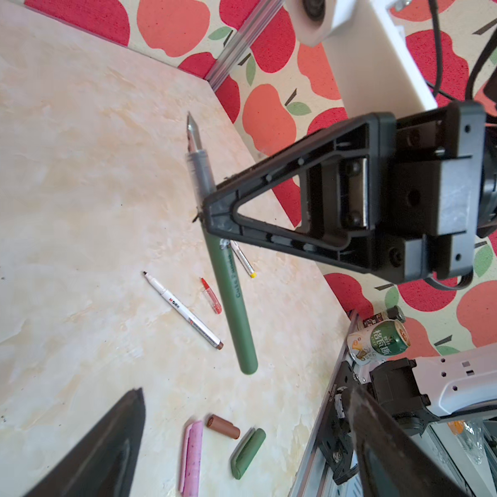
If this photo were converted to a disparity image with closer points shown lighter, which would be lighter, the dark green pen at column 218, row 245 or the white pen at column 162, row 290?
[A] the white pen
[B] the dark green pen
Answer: [B]
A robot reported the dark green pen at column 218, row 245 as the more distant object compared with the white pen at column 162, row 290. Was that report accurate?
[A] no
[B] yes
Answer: [A]
